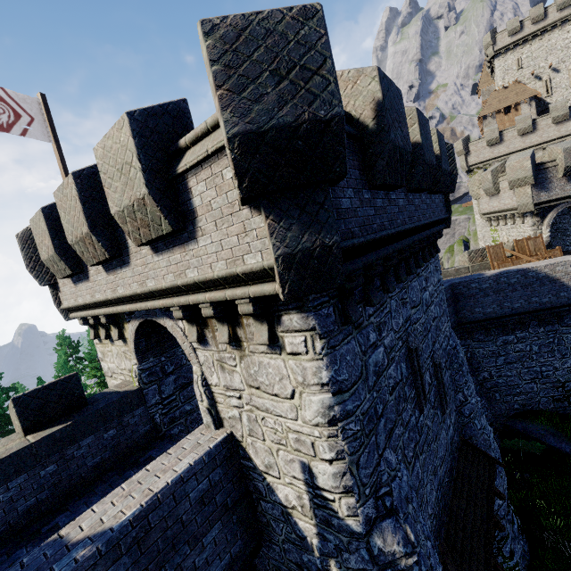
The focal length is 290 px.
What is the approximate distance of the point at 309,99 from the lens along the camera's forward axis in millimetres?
3131

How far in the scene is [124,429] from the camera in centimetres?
784

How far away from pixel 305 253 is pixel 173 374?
7349 mm

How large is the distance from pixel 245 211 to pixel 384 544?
5898 mm

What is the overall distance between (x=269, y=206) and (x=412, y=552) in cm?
622

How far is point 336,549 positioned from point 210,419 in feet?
10.9

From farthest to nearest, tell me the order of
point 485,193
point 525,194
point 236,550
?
point 485,193
point 525,194
point 236,550

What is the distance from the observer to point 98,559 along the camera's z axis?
13.6 ft

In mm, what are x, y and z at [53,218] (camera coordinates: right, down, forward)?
(-6079, -1769, 7496)

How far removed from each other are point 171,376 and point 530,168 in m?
24.5

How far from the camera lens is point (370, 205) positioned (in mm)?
5023

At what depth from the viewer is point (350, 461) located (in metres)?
4.67

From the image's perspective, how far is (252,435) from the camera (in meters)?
5.80

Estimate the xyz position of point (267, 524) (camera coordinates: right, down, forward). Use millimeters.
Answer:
(-401, 5231, 6258)

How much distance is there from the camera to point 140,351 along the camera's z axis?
830 cm

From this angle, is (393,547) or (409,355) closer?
(393,547)

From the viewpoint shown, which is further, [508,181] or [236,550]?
[508,181]

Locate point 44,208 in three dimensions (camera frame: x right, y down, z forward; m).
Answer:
(-6.22, -1.99, 7.36)

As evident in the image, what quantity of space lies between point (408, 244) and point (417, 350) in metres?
2.86

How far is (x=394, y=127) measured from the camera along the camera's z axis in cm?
485

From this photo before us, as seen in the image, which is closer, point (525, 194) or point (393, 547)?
point (393, 547)

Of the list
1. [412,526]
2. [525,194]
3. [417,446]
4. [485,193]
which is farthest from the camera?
[485,193]

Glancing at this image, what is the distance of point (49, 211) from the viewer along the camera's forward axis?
24.4 feet
